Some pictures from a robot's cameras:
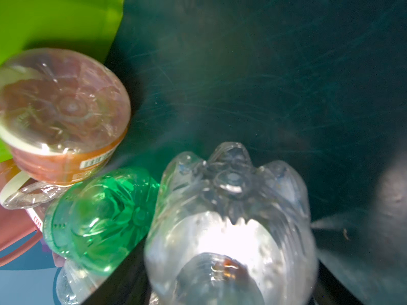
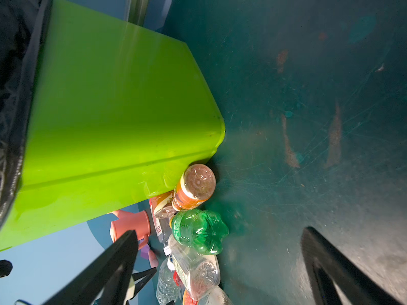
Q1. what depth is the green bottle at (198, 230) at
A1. 27.6 centimeters

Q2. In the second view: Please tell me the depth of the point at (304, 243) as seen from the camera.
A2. 9.1 centimeters

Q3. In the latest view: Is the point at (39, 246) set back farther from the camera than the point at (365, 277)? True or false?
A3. true

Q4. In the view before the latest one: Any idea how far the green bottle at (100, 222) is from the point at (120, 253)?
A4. 2.0 centimeters

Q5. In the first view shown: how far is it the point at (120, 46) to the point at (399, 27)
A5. 13.5 centimeters

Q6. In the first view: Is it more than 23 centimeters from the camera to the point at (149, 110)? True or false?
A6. false

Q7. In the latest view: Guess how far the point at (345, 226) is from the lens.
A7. 15.5 centimeters

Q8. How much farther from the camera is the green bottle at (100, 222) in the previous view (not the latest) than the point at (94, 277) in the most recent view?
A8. 3.0 centimeters

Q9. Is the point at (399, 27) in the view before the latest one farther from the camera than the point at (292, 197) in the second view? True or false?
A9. false

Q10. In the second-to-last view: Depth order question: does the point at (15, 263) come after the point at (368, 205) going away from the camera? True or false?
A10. true

